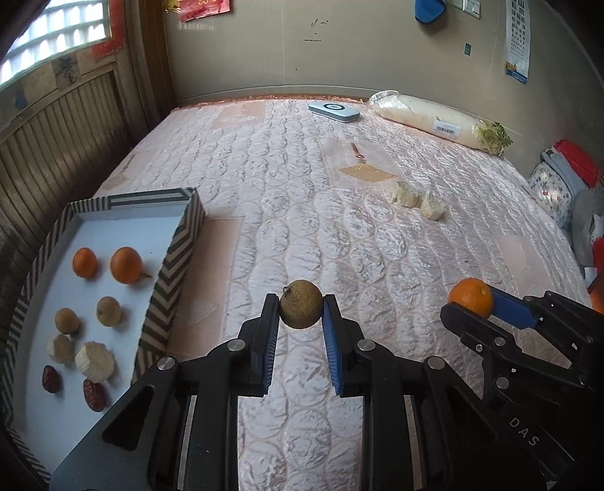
Q1. For the surface at (122, 138) and the surface at (110, 256), which is farther from the camera? Answer in a sentence.
A1. Measured from the camera, the farther of the surface at (122, 138) and the surface at (110, 256) is the surface at (122, 138).

Q2. Distance from camera to the surface at (290, 258): does it exceed 5 inches?
A2. Yes.

Q3. How much more remote from the camera is the surface at (290, 362) than the surface at (236, 389)? Answer in a sentence.
A3. From the viewpoint, the surface at (290, 362) is farther than the surface at (236, 389) by approximately 3.0 inches.

Q4. Quick one: depth of the surface at (249, 153)? Answer in a sentence.
A4. The surface at (249, 153) has a depth from the camera of 11.9 inches.

Q5. What's the range from the camera to the surface at (148, 147)? Answer in a sentence.
A5. The camera is separated from the surface at (148, 147) by 13.6 inches.

Q6. Please compute the straight-line distance between the surface at (148, 147) and the surface at (290, 258). Answer in a sentence.
A6. As the crow flies, the surface at (148, 147) to the surface at (290, 258) is 14.7 inches.

Q7. In three-dimensional space, how far apart are the surface at (122, 138) and the surface at (290, 362)? Answer in a sentence.
A7. The straight-line distance between the surface at (122, 138) and the surface at (290, 362) is 25.8 inches.

